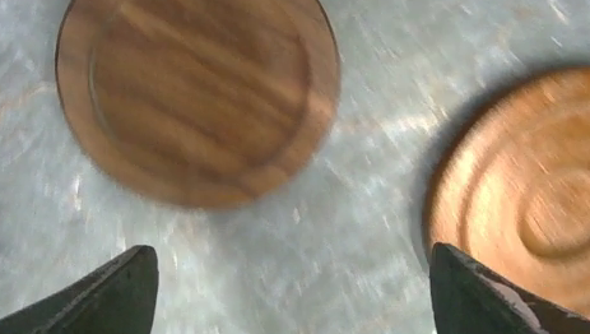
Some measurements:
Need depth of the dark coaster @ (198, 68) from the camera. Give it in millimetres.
177 millimetres or so.
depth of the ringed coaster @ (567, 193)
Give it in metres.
The depth is 0.205 metres.
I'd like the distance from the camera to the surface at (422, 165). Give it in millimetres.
202 millimetres or so.
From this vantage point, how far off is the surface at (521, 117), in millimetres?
Somewhere near 190 millimetres.
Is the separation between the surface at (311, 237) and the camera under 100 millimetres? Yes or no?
no
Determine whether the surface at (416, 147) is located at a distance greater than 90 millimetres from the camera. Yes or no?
yes
